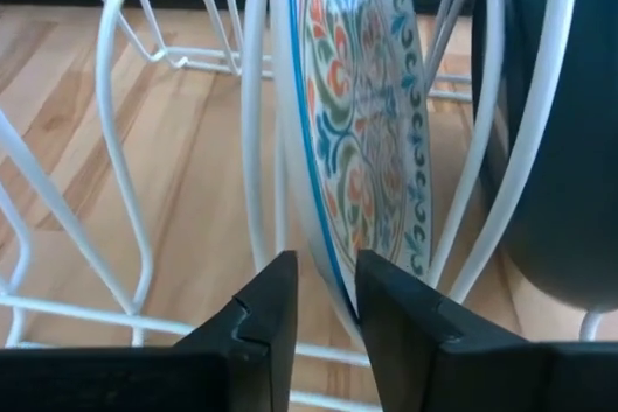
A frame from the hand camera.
Tell me the horizontal and vertical moves to align the end effector with the dark teal round plate @ (585, 148). In cm, please. Use signs: + is left and down.
[-7.3, -3.2]
Along the direction of approach, how far does the dark teal round plate @ (585, 148) lie ahead of the tips? In cm, please.
1.3
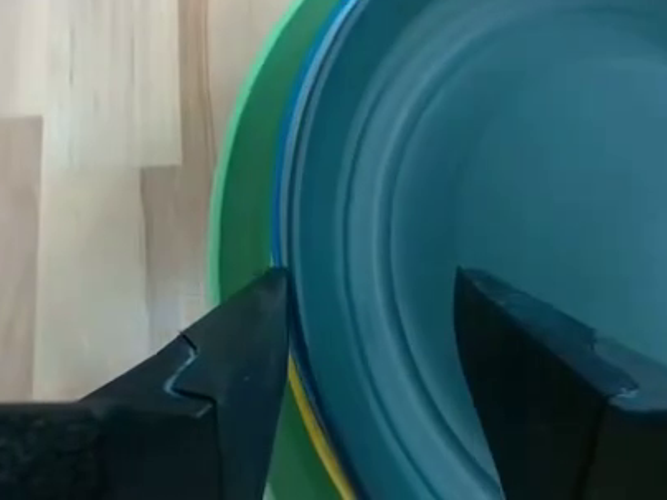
Tell me the horizontal and vertical moves to align the end effector with the teal plate @ (590, 121). In cm, please. Count left and down as positive.
[-6.2, -2.3]
Along the direction of approach, how far does the teal plate @ (590, 121) lie ahead of the tips? In cm, please.
5.6
